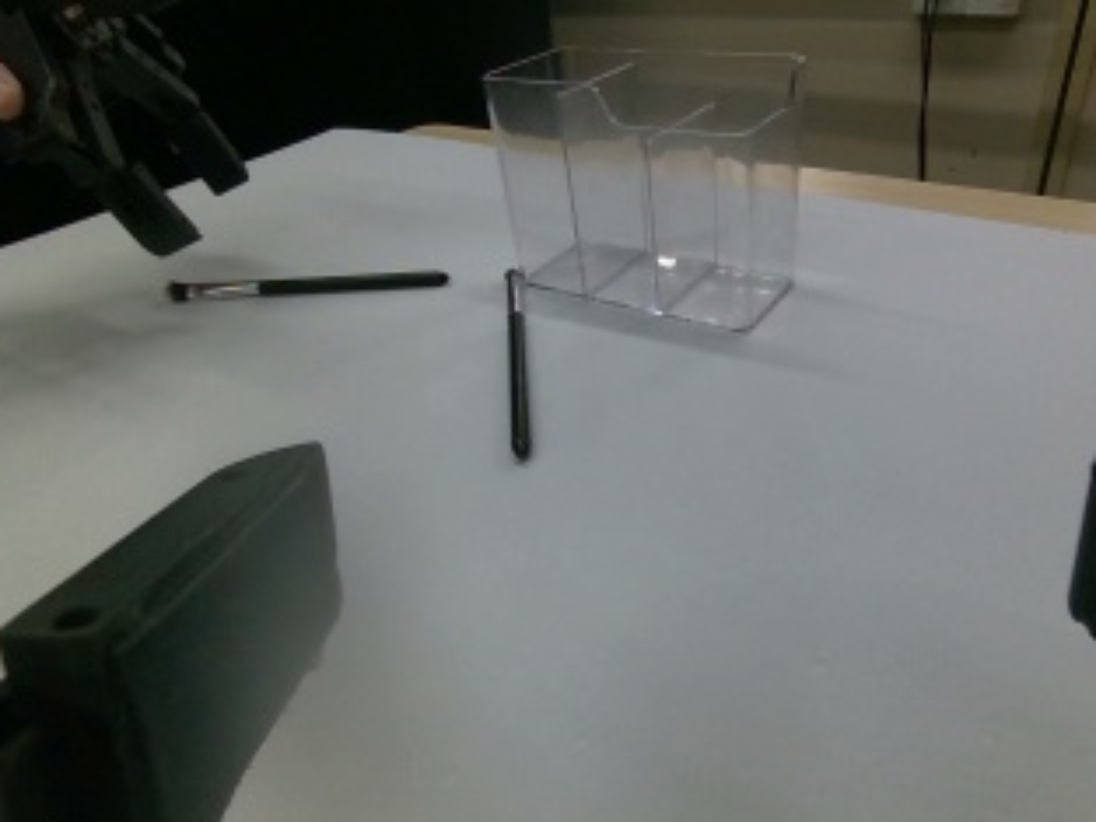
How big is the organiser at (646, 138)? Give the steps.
Real size ≈ 13.1 cm
Opposite edges: (506, 185), (797, 193)
Size in pixels = sqrt((797 - 506)^2 + (193 - 185)^2) = 291 px
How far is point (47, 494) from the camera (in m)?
0.276
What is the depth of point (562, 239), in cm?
35.2
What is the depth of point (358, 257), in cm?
43.3
